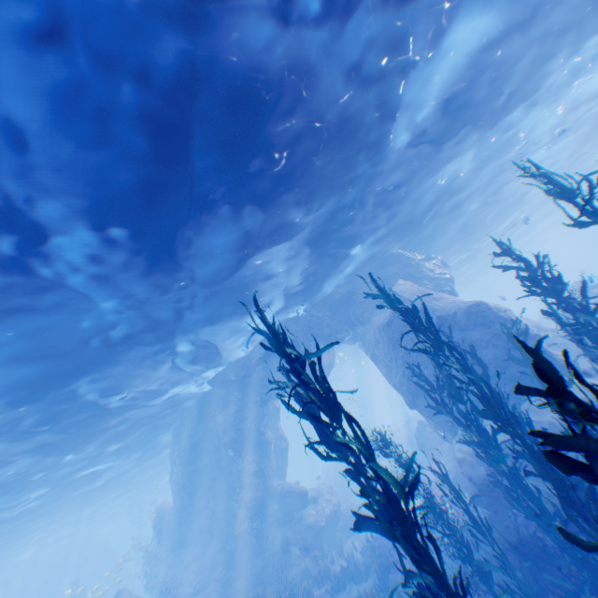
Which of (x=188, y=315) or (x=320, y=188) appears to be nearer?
(x=320, y=188)

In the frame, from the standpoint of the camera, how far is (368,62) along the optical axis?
7328 mm

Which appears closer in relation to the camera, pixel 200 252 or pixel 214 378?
pixel 200 252

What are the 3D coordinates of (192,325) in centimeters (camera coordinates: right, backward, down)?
(-465, -1301, 116)

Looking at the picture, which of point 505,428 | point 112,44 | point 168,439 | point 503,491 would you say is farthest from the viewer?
point 168,439

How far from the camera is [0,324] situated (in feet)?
25.7

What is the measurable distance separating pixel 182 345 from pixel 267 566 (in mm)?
14644

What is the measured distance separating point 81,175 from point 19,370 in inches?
297

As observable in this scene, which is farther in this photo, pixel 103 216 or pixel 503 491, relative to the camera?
pixel 503 491

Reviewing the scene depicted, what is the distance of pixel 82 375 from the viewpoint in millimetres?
11664

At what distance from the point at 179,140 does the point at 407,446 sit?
31.1 m

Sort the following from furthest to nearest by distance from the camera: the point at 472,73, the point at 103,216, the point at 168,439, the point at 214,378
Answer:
the point at 168,439 > the point at 214,378 > the point at 472,73 > the point at 103,216

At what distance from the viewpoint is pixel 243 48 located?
5711mm

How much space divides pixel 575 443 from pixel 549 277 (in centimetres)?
634

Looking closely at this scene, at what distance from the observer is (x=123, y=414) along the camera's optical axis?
16906mm

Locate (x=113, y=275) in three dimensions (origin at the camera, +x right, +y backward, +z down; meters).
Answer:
(-5.26, -8.48, -0.68)

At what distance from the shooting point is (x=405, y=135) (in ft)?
33.8

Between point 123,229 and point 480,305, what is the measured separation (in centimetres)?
1315

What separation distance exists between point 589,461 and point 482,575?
744 centimetres

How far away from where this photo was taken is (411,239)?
61.2ft

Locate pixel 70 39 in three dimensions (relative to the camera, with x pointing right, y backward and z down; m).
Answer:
(-3.41, -4.46, -3.87)

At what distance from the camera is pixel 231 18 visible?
5.25m

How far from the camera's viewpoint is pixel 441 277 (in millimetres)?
17719
